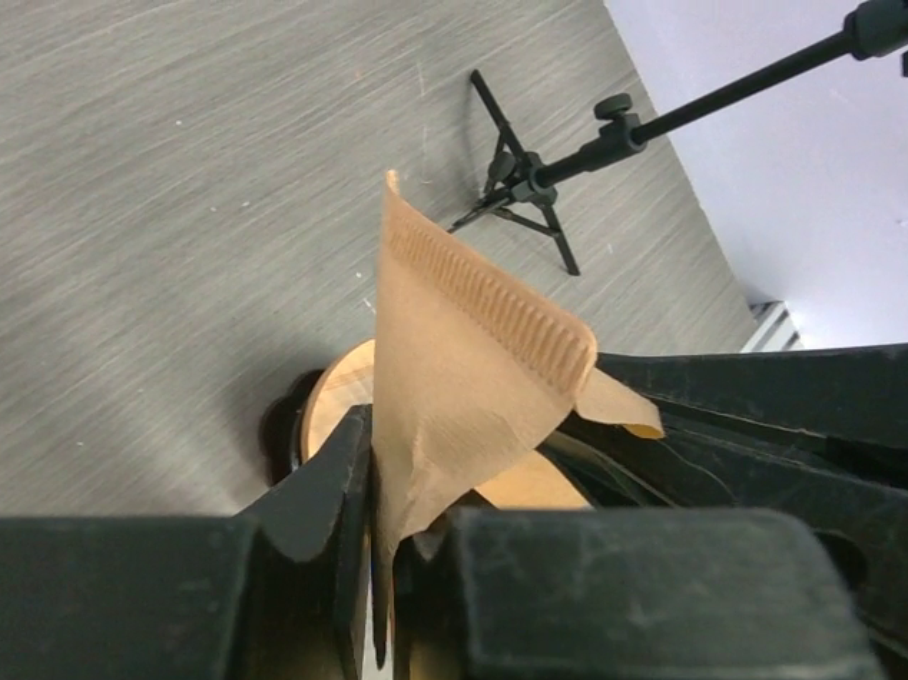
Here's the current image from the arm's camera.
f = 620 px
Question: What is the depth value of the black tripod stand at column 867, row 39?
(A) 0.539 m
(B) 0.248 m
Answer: B

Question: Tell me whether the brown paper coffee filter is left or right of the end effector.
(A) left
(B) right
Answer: B

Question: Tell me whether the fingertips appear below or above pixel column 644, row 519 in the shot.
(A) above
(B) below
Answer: A

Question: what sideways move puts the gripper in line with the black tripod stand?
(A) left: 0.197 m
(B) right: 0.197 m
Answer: B

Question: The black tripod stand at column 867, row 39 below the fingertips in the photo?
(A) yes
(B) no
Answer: B

